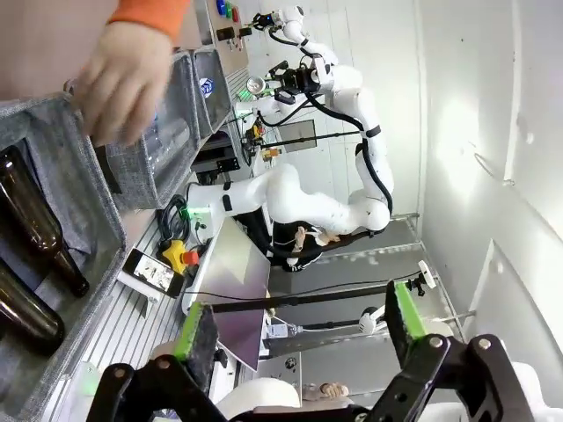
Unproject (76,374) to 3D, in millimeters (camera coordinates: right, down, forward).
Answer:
(-374, 288, 444)

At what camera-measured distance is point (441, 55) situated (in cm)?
228.5

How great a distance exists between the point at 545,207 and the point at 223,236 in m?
1.805

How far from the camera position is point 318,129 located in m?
3.107

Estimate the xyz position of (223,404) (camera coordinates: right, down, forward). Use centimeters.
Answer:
(-8.7, 27.9, 40.9)

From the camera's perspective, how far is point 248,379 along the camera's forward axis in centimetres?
107.9

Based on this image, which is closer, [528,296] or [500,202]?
[528,296]

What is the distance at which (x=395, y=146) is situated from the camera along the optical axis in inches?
125.95

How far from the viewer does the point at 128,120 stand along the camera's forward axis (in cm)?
26.2

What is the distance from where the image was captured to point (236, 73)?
79.65 inches

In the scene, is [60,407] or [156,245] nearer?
[60,407]

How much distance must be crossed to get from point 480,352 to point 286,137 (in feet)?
8.187

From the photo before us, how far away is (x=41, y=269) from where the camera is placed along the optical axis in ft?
0.974

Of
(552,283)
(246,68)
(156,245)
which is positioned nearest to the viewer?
(156,245)

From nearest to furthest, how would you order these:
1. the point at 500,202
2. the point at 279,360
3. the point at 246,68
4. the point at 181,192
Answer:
the point at 181,192, the point at 279,360, the point at 500,202, the point at 246,68

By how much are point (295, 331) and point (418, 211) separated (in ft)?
9.115

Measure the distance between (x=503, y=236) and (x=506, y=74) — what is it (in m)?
1.161

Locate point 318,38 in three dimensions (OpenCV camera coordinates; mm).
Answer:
(350, -1670, 2668)

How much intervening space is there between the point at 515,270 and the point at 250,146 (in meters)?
2.089

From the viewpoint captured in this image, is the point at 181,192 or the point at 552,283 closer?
the point at 181,192

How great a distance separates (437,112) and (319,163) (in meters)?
1.341

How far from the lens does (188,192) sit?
41.75 inches

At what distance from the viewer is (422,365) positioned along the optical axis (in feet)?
0.257
